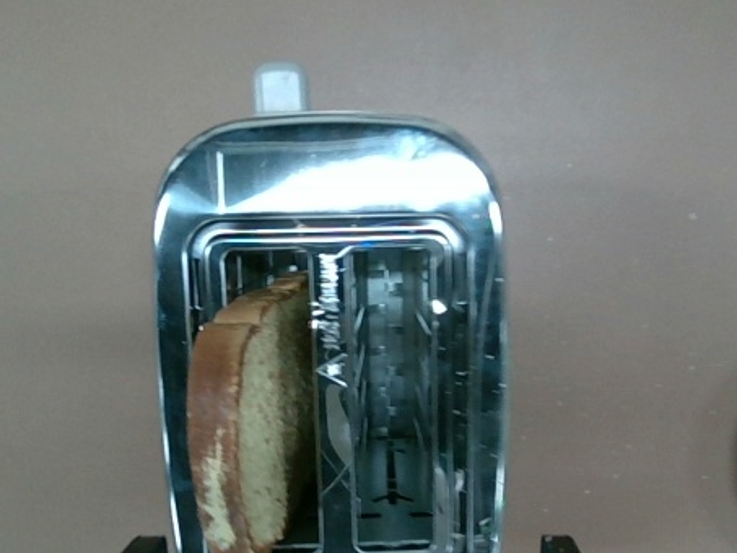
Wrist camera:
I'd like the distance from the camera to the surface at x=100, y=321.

Around 45.9 centimeters.

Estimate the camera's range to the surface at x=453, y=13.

Around 43.9 centimeters.

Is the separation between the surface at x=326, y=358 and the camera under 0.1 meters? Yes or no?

No.

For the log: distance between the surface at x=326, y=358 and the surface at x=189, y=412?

Around 6.7 centimeters.

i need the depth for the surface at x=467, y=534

Around 28.2 centimeters.

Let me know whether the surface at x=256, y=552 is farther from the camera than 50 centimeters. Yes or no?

No.

